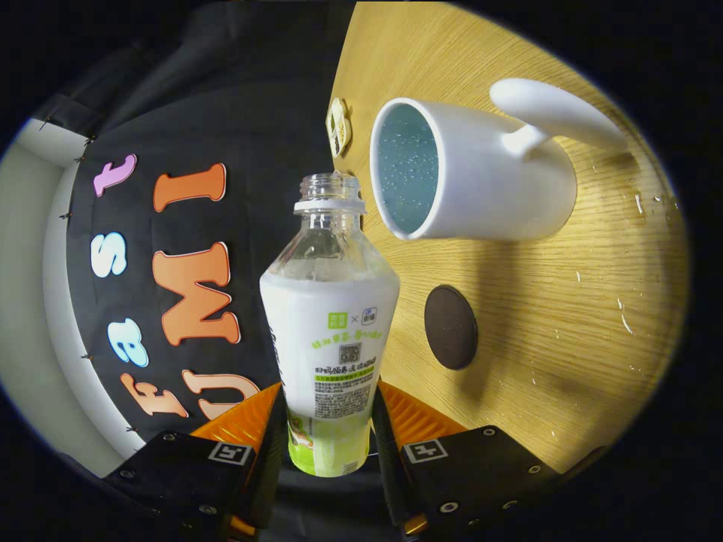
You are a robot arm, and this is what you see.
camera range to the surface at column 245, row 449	5.7 centimetres
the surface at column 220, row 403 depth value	65.2 centimetres
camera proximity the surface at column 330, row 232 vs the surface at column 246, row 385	the surface at column 330, row 232
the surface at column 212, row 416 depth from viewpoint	64.2 centimetres
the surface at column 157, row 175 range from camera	58.1 centimetres
